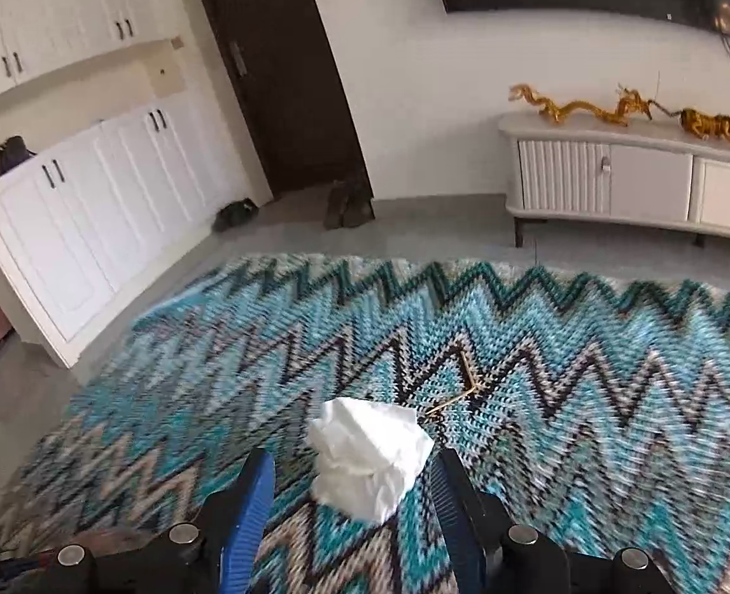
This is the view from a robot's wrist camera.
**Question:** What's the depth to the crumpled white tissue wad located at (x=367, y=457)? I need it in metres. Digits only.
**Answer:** 0.15

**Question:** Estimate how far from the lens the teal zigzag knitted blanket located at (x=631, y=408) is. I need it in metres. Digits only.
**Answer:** 0.17

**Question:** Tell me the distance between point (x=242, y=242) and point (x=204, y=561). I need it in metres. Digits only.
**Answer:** 2.06

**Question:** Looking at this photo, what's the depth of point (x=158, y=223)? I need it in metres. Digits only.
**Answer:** 1.95

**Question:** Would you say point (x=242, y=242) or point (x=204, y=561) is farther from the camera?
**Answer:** point (x=242, y=242)

